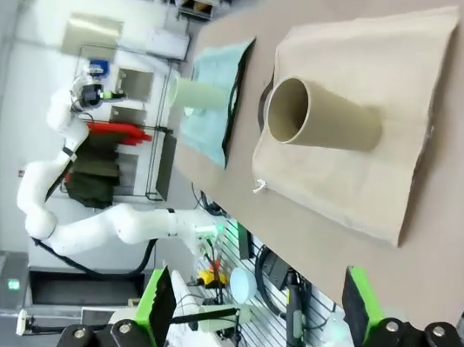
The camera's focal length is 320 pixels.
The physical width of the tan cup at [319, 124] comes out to 7.4 cm.
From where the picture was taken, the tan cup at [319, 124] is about 36.8 cm away.
